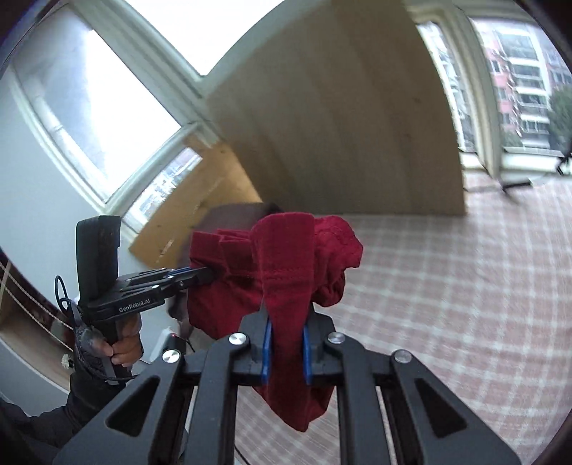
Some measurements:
- Which is further into the scene, point (359,158) or point (442,93)?
- point (359,158)
- In the actual world, point (427,178) is how far from point (442,93) in cm?
- approximately 16.0 centimeters
- How much is the distance from point (359,158) to point (433,314) in cm?
- approximately 30.7 centimeters
- distance camera point (232,357)
Give it in cm.
- approximately 7.0 centimeters
